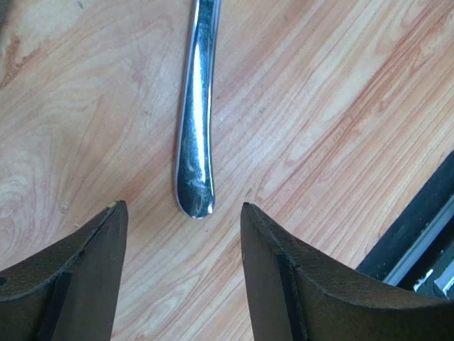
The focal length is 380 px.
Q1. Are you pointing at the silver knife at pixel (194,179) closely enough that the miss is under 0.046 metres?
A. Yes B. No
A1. A

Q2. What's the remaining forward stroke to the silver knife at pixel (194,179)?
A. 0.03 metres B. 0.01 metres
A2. A

